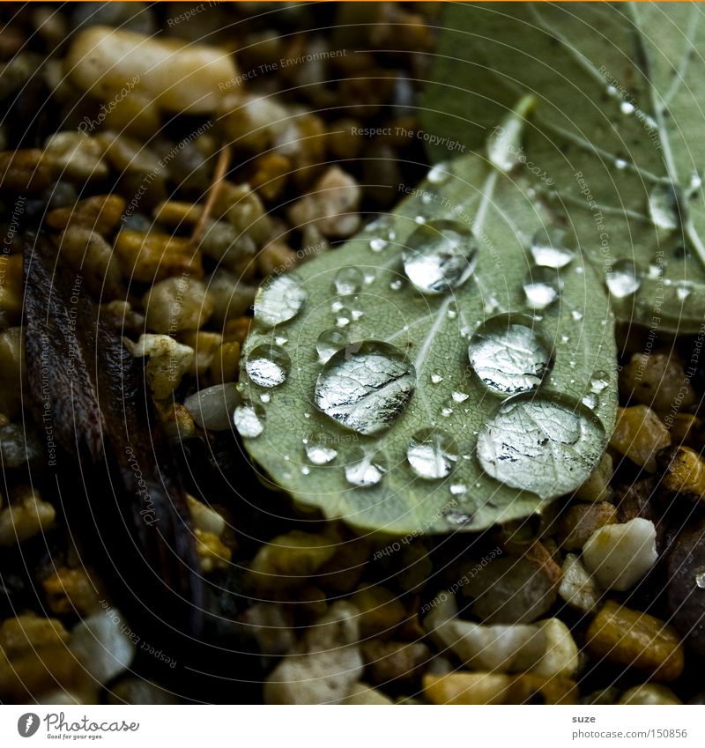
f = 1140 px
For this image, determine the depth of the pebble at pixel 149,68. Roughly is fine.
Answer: approx. 11 cm
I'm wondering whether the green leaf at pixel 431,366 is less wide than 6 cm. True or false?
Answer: true
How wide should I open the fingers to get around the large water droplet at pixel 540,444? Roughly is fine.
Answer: approx. 1 cm
